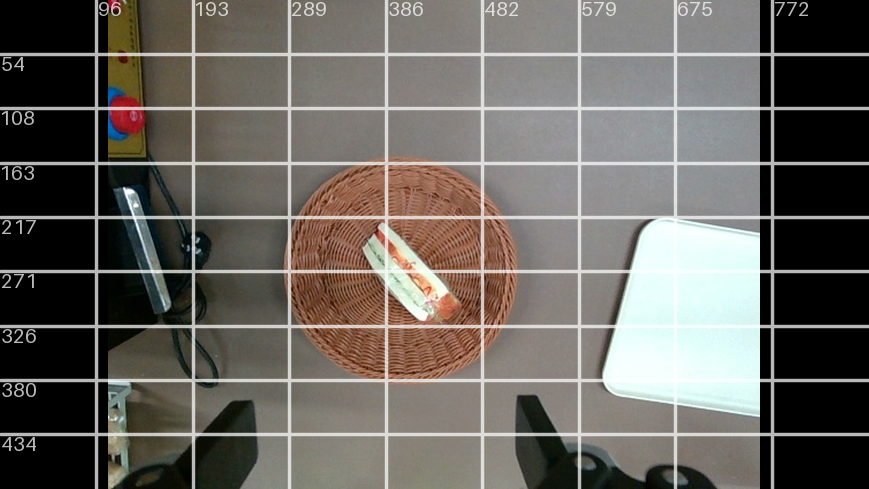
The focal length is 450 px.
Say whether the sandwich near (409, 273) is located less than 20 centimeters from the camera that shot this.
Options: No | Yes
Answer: No
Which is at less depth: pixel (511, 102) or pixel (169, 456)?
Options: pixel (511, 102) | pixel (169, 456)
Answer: pixel (511, 102)
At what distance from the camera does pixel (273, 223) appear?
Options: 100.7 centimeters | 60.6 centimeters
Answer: 60.6 centimeters
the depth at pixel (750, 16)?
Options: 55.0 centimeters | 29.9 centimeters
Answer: 55.0 centimeters
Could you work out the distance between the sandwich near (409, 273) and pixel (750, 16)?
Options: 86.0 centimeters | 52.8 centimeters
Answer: 52.8 centimeters
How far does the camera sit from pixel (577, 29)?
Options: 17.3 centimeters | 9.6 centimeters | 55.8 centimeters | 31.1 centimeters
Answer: 55.8 centimeters
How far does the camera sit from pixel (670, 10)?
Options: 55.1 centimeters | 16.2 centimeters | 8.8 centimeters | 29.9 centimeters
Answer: 55.1 centimeters
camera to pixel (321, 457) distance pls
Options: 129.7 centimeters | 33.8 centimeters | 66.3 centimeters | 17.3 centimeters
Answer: 66.3 centimeters
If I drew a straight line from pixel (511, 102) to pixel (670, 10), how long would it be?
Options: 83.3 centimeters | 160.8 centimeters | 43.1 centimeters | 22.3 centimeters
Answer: 22.3 centimeters
